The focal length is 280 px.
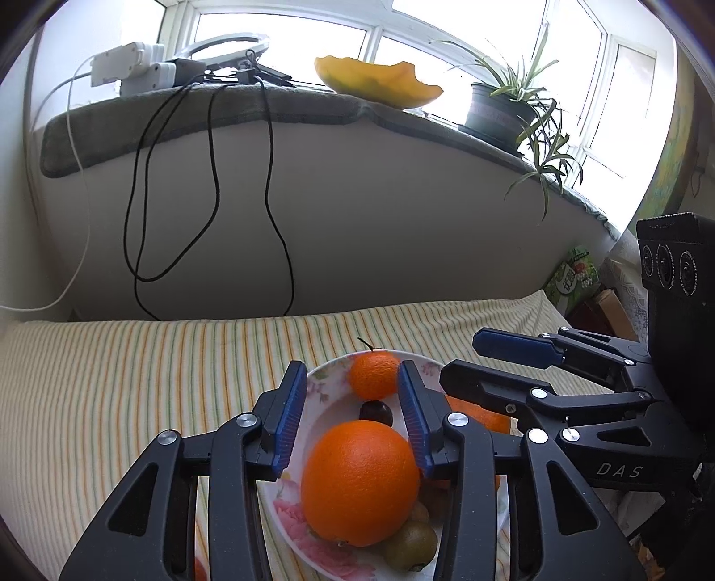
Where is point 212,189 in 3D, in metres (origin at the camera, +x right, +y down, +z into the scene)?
(-0.159, -0.122, 0.265)

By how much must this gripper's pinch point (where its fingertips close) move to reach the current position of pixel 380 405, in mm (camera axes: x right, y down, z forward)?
(20, 40, 49)

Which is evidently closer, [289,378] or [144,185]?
[289,378]

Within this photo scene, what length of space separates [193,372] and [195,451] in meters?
0.145

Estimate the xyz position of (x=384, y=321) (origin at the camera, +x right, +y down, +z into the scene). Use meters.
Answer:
(0.033, 0.024, 0.279)

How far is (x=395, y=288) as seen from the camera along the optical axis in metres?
0.494

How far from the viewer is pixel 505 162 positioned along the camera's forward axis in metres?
0.363

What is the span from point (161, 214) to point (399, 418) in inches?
12.91

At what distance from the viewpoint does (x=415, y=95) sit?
0.882 ft

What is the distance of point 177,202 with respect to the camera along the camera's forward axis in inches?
10.06

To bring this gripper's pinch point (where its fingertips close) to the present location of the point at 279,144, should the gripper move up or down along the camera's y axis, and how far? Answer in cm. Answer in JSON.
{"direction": "up", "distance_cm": 20.3}

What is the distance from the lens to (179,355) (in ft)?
0.622

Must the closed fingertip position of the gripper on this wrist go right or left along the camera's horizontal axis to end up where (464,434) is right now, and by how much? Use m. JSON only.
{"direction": "right", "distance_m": 0.033}

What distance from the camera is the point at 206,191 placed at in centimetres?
26.3

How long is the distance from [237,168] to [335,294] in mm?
260

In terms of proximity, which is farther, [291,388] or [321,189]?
[321,189]

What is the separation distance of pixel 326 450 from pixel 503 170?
46.8cm

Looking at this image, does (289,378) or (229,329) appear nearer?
(289,378)

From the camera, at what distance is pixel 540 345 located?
0.132 meters

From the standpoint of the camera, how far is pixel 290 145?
26.7 cm

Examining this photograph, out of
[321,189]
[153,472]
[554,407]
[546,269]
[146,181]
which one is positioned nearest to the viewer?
[153,472]

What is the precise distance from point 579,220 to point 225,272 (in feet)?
2.736

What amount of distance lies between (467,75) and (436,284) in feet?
3.359

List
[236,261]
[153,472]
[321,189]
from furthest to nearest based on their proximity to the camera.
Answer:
1. [236,261]
2. [321,189]
3. [153,472]

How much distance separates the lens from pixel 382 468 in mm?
111

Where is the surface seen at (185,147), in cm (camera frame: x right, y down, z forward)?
(-17.8, -15.9, 22.0)

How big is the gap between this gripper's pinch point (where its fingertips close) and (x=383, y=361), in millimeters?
52
